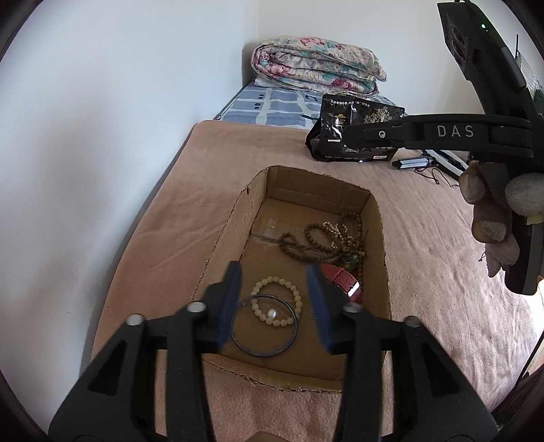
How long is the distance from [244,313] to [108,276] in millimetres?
209

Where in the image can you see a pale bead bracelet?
(295,296)

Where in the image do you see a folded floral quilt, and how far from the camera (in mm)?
(316, 68), 888 mm

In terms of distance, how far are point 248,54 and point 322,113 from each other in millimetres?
944

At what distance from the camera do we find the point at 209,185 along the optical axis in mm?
353

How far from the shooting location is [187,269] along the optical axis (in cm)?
24.1

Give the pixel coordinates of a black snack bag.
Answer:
(337,131)

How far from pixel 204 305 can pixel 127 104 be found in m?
0.312

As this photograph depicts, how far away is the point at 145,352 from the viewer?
5.3cm

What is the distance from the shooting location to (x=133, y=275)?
0.221 m

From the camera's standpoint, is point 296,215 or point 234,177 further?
point 234,177

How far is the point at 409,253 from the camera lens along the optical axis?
281 mm

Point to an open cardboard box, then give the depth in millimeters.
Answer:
(380, 245), 222 millimeters

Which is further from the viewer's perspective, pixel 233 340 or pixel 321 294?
pixel 233 340

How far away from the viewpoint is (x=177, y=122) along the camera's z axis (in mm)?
399

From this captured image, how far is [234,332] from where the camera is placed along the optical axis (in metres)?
0.191

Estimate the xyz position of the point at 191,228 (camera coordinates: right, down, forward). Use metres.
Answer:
(-0.118, 0.021, 0.286)

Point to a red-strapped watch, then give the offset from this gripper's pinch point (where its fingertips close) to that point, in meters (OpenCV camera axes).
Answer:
[340,277], offset (0.065, 0.026, 0.057)

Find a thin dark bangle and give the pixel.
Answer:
[265,350]

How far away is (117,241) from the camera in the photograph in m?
0.252

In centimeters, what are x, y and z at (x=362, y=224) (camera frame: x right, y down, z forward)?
(13.3, 1.6, 29.0)

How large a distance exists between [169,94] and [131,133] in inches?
5.58

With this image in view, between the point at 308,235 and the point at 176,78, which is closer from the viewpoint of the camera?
the point at 308,235
